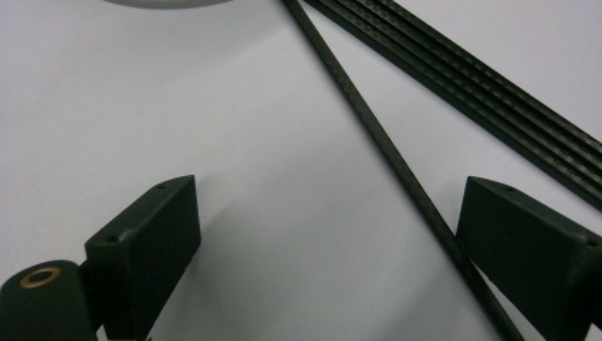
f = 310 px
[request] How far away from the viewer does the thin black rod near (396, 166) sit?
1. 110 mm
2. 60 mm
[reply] 1. 110 mm
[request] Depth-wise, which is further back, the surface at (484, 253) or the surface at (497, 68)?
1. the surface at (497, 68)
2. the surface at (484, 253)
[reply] 1. the surface at (497, 68)
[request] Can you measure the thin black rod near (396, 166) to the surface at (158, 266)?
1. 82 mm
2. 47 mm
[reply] 1. 82 mm
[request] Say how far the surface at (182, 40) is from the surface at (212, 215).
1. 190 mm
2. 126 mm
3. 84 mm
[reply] 3. 84 mm
